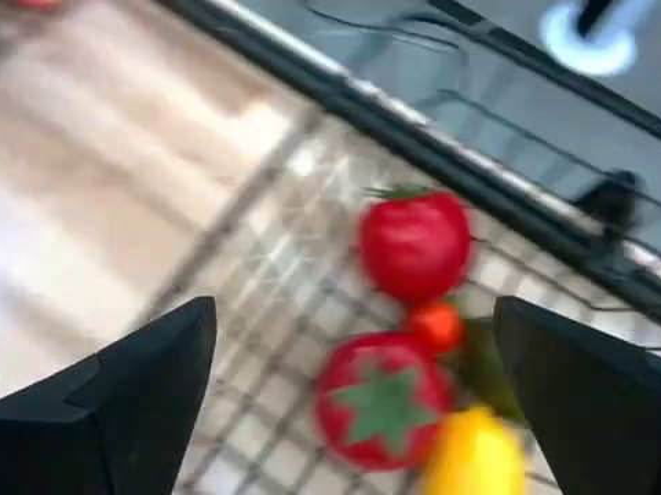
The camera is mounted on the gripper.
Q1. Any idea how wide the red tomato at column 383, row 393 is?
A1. approx. 60 mm

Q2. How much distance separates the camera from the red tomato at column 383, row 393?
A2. approx. 203 mm

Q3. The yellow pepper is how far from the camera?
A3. approx. 212 mm

